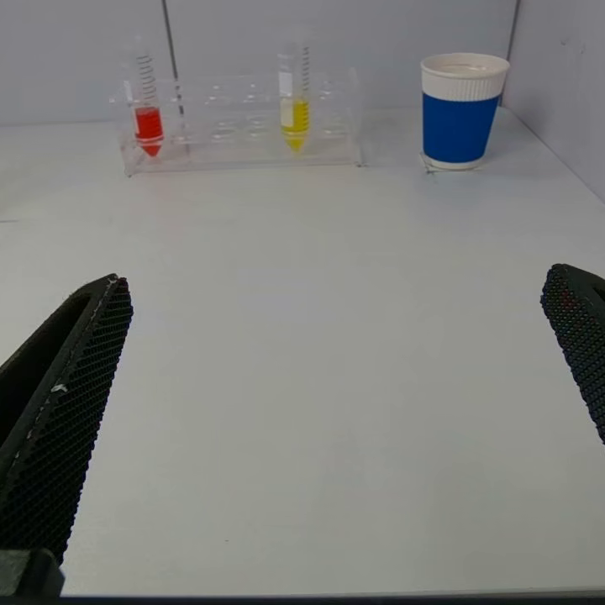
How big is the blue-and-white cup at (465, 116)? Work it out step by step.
Actual size ≈ 11.0 cm
Endpoints: (465, 53), (465, 169)
Apparent size = 169 - 53 = 116 px
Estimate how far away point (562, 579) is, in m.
0.213
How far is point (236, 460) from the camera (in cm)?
26.6
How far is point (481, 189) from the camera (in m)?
0.491
